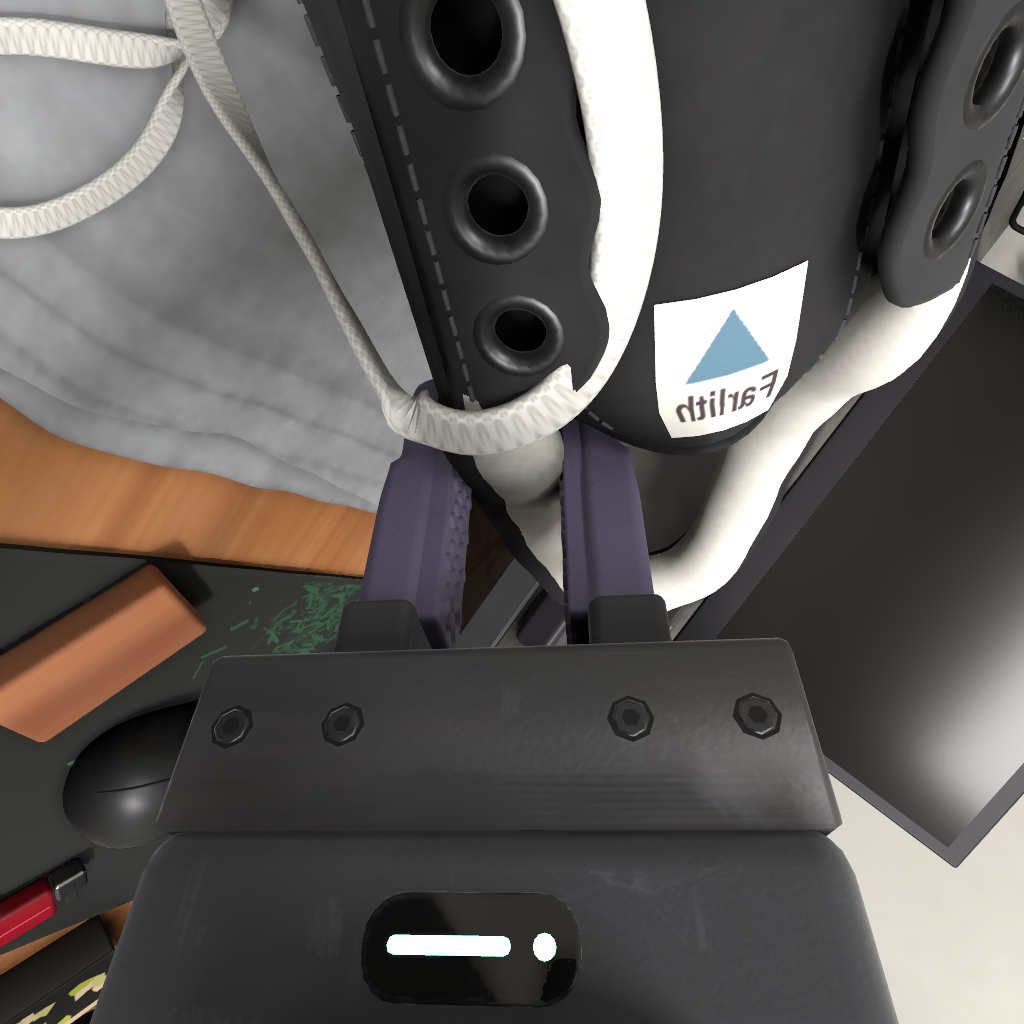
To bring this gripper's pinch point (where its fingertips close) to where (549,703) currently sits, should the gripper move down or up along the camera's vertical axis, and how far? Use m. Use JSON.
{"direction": "down", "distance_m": 0.044}

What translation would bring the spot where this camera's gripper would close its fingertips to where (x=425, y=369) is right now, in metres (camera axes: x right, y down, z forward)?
(-0.041, -0.043, 0.154)

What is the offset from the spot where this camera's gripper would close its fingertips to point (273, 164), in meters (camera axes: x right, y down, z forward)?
(-0.072, -0.082, 0.056)

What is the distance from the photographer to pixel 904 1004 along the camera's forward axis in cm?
63.1

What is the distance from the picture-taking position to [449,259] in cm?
6.5

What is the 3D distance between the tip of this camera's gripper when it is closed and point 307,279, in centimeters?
12.6

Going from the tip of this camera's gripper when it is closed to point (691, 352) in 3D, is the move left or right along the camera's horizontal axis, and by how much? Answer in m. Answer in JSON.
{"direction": "right", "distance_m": 0.022}

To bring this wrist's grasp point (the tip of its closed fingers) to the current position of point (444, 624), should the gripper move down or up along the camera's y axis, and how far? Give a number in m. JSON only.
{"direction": "down", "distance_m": 0.040}

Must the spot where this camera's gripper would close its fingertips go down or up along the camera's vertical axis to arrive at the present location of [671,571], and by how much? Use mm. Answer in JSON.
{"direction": "down", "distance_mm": 38}

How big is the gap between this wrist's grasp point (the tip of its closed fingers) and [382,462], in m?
0.18

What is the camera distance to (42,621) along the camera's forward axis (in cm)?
22.2

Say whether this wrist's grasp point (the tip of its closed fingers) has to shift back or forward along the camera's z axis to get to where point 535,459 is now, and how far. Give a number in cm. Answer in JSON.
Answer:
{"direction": "back", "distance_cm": 4.1}

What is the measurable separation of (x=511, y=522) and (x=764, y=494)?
0.196 feet

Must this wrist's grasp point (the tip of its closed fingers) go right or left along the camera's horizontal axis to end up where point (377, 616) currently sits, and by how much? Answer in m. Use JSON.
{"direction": "left", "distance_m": 0.019}

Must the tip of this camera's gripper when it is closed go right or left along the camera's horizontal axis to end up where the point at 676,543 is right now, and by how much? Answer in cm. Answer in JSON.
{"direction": "right", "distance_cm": 4.4}

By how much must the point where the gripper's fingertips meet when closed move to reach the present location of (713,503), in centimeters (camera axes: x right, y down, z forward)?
(4.8, 2.1, 2.0)

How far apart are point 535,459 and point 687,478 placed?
97 millimetres

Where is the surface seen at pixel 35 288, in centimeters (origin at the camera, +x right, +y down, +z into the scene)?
(-12.4, -5.8, 15.9)

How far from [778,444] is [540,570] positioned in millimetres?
59

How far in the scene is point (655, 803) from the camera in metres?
0.06
